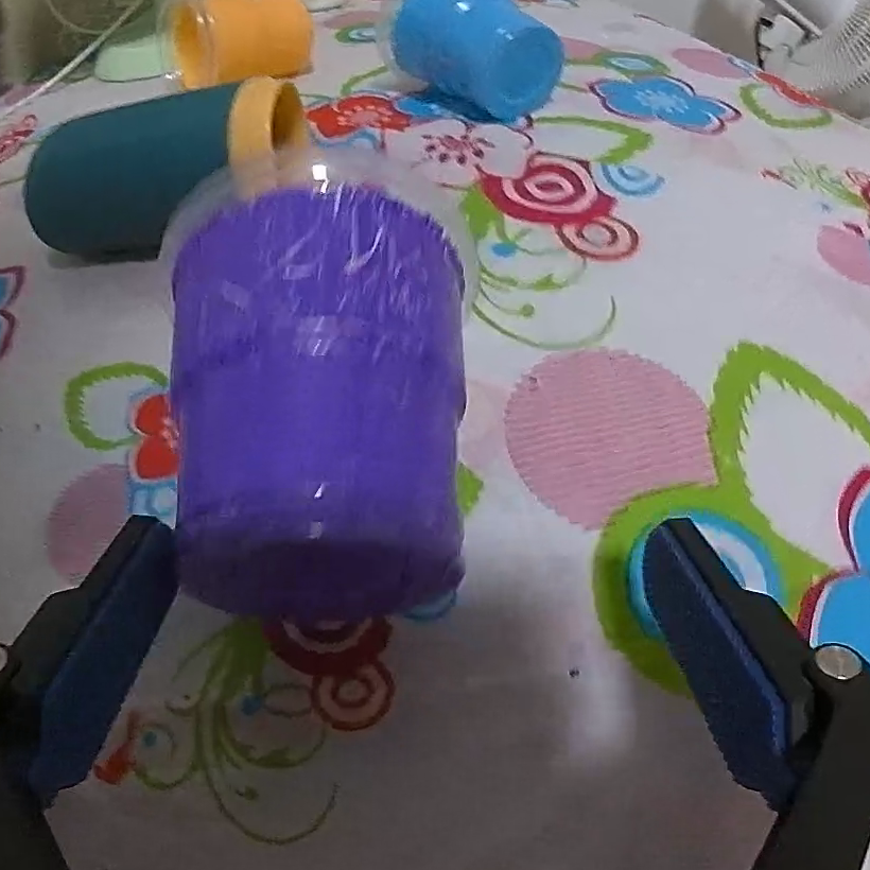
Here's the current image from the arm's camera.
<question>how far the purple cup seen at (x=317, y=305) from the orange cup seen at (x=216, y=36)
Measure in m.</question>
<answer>~0.284 m</answer>
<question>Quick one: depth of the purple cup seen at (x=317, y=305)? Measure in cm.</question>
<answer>~11.2 cm</answer>
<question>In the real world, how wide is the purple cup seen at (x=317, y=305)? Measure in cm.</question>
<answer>~5.5 cm</answer>
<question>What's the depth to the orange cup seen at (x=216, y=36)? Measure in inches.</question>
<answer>~12.7 in</answer>
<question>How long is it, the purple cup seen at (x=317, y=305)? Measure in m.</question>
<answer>~0.084 m</answer>
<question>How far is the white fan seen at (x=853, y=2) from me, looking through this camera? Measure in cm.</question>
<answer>~55.8 cm</answer>
